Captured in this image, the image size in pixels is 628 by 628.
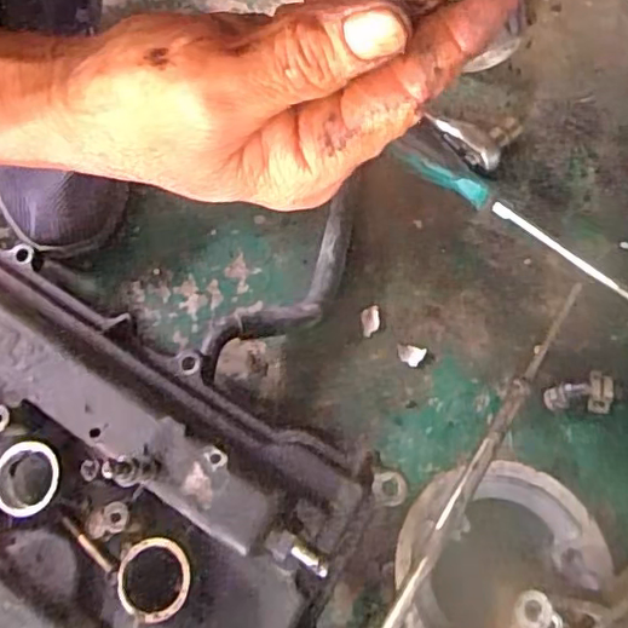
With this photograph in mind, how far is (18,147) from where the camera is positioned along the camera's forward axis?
0.695 ft

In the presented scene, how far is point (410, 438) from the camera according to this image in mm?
471

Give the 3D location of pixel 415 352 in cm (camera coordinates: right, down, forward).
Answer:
(6.8, 2.0, 48.2)

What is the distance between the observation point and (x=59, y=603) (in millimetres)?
385

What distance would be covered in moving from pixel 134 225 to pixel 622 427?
0.356 meters

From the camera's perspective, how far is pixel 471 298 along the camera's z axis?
48.8cm

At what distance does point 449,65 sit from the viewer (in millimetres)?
176

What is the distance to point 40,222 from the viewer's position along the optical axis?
475 mm

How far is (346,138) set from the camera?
0.616ft

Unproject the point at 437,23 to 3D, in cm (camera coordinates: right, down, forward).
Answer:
(3.3, -7.8, 17.6)

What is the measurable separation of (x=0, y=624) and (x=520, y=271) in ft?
1.187

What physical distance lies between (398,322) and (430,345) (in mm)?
26

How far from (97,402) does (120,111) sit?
0.226 m

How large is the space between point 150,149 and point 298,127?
42mm

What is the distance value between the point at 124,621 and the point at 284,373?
0.167 m

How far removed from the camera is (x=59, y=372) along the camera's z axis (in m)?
0.384

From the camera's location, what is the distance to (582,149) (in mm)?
501

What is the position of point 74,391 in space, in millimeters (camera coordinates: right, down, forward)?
(-125, 35, 381)
